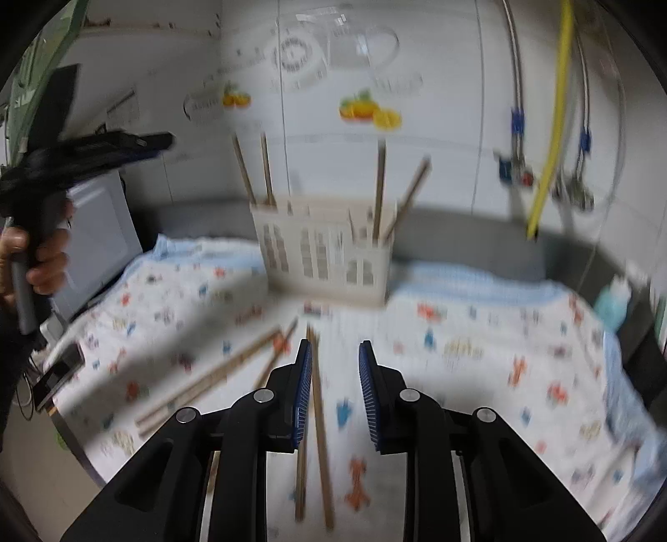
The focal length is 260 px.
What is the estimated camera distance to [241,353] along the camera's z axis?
12.15 inches

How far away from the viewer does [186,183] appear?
0.490m

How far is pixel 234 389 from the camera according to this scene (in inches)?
10.47

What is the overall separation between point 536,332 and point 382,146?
382 mm

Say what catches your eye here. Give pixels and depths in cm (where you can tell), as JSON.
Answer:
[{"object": "white appliance", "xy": [96, 234]}, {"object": "patterned cloth", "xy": [480, 355], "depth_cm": 28.4}, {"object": "cream slotted caddy", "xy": [325, 254], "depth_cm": 33.2}]

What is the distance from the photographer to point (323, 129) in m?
0.373

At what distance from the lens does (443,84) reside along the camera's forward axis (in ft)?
0.912

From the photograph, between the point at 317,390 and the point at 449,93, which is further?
the point at 449,93

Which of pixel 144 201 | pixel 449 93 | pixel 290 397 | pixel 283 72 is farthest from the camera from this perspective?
pixel 144 201

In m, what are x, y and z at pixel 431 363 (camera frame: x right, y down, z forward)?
(0.120, 0.096, 0.285)

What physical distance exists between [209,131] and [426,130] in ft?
1.339

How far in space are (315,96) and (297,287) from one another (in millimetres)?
317

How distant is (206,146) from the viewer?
0.428 metres

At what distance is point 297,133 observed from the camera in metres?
0.384

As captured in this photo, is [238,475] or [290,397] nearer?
[238,475]

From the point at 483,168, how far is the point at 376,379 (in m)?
0.408

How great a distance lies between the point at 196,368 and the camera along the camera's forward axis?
0.942 feet

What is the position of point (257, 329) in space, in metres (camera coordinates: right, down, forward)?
(-0.105, 0.064, 0.344)
